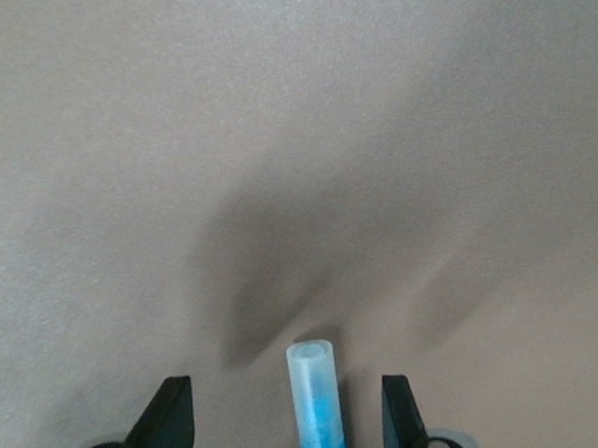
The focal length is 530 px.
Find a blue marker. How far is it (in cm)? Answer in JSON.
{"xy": [310, 368], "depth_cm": 16.5}
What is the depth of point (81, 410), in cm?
17.5
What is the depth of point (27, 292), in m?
0.166
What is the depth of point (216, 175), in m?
0.164
